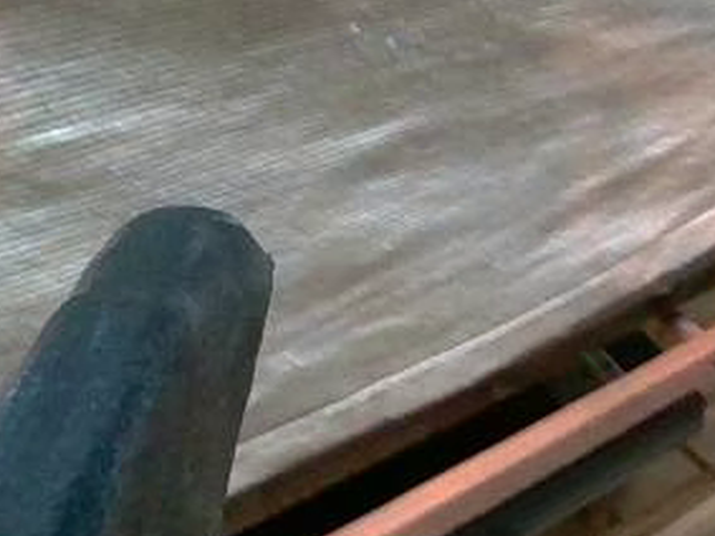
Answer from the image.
Q1. the depth at the surface at x=168, y=233?
(a) 5.3 cm (b) 9.0 cm
A1. (b) 9.0 cm

Q2. Which is nearer to us in this shot, the surface at x=104, y=372 or the surface at x=312, y=190?
(a) the surface at x=104, y=372 (b) the surface at x=312, y=190
A2. (a) the surface at x=104, y=372

Q3. Which is closer to the camera if you compare the surface at x=397, y=438 and the surface at x=296, y=261?
(a) the surface at x=296, y=261 (b) the surface at x=397, y=438
A3. (a) the surface at x=296, y=261

Q4. Estimate the distance from the camera to the surface at x=433, y=329.
(a) 24.8 cm (b) 4.4 cm (c) 7.8 cm (d) 14.0 cm
A4. (a) 24.8 cm

Q5. What's the distance from my viewpoint to the surface at x=435, y=446?
(a) 73.8 cm (b) 28.4 cm (c) 45.8 cm
A5. (b) 28.4 cm

